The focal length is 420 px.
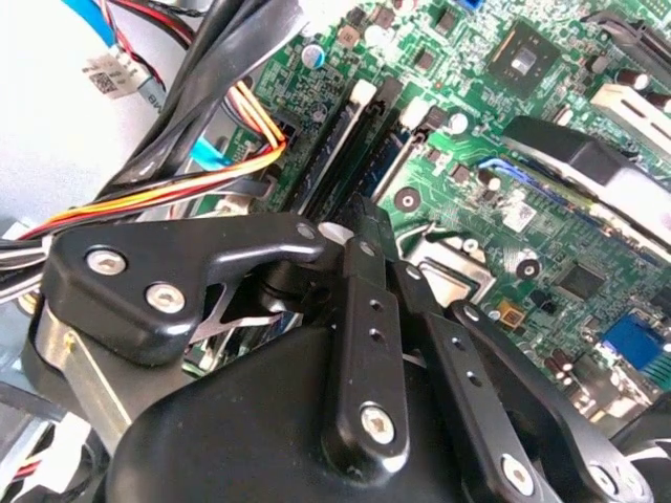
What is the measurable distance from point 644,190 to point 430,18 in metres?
0.096

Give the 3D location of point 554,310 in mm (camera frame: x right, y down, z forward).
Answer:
(112, 32, 210)

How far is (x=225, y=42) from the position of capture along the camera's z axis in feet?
0.319

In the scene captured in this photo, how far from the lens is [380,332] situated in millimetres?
87

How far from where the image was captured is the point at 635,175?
0.373 ft

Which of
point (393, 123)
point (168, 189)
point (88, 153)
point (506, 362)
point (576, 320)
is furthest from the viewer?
point (576, 320)

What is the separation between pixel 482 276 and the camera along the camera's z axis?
20.3cm

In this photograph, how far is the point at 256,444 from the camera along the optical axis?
0.199ft

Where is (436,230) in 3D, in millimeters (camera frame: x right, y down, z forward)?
(48, -8, 195)

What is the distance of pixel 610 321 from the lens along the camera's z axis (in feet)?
0.743

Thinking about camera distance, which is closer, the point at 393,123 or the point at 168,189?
the point at 168,189

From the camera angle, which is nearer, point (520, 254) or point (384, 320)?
point (384, 320)

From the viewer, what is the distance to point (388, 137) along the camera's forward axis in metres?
0.162

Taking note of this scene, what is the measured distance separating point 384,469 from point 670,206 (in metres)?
0.114

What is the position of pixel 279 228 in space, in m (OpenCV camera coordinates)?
(-0.015, -0.005, 0.113)

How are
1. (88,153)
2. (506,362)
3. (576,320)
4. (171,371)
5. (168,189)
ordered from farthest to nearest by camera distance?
(576,320), (88,153), (168,189), (506,362), (171,371)

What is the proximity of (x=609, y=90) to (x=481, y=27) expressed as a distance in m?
0.058

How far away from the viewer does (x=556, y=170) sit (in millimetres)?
125

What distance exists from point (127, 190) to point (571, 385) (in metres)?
0.255

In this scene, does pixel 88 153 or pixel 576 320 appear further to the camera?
pixel 576 320

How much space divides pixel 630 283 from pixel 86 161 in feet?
0.905

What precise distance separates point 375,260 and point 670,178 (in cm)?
16.0

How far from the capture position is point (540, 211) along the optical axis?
19.4 centimetres
